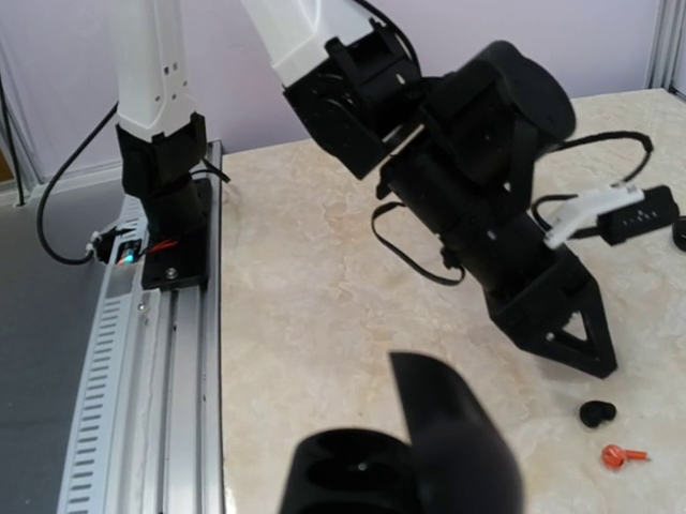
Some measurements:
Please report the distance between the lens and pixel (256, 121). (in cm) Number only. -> 78.9
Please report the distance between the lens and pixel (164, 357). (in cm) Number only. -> 47.1
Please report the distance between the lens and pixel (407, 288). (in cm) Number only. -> 50.7
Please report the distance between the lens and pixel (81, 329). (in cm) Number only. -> 51.0
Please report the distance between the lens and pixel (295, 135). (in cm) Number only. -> 81.4
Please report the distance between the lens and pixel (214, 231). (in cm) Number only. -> 61.3
